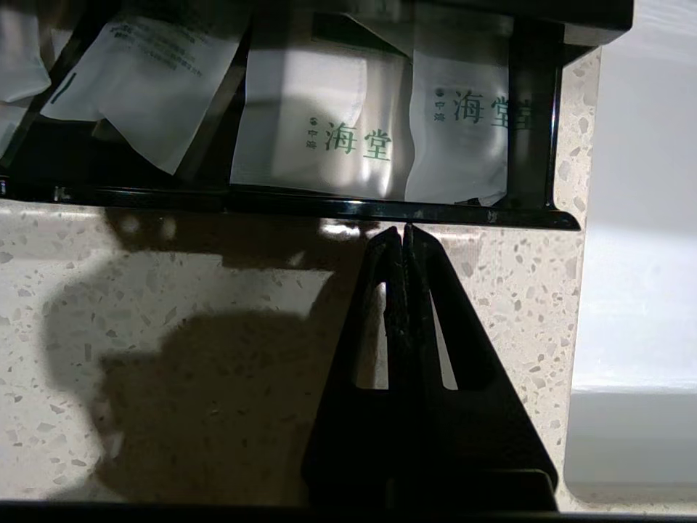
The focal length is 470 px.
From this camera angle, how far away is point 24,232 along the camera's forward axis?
153 millimetres

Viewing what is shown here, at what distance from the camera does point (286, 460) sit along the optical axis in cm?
16.5

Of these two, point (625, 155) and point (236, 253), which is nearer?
point (236, 253)

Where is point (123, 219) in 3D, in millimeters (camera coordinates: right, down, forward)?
(-74, -14, 156)

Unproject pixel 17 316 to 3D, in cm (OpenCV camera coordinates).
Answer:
(-10.6, 1.8, 15.3)

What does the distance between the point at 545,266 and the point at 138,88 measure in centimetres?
14.9

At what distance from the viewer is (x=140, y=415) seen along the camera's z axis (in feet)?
0.52

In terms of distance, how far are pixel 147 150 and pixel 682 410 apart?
34.1 cm

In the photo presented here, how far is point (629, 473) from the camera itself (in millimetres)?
207

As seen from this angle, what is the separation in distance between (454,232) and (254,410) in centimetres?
9.5

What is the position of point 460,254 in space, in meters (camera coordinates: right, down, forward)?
(0.041, -0.002, 0.172)

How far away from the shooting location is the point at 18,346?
15.4 centimetres

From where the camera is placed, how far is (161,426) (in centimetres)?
16.0

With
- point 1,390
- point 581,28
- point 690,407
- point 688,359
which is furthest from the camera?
point 688,359

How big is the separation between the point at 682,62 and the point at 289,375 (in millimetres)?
370

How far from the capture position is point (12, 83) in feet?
0.43

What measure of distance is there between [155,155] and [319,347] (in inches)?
3.21

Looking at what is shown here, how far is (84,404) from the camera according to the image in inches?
6.17

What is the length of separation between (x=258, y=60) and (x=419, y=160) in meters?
0.05

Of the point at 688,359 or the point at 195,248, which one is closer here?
the point at 195,248

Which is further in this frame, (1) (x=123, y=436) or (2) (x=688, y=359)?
(2) (x=688, y=359)

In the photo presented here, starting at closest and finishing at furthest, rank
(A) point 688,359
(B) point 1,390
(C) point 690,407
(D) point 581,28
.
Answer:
(D) point 581,28, (B) point 1,390, (C) point 690,407, (A) point 688,359

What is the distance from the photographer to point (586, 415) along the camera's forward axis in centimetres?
27.2
